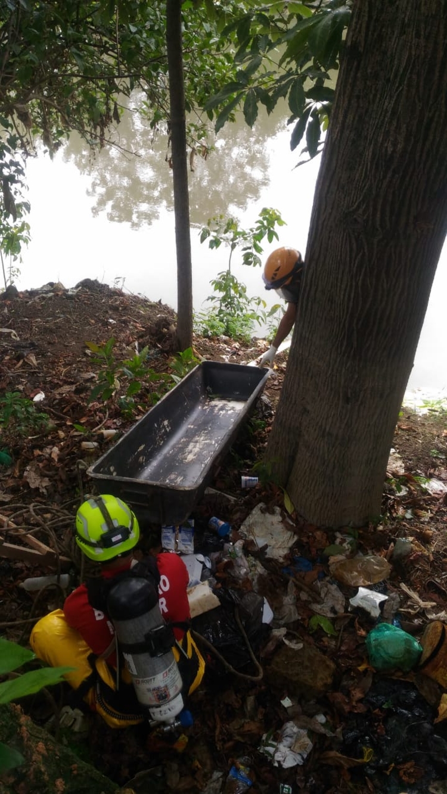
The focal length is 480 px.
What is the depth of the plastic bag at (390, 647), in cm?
252.3
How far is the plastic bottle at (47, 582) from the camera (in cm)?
289.8
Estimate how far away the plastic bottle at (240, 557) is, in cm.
307.2
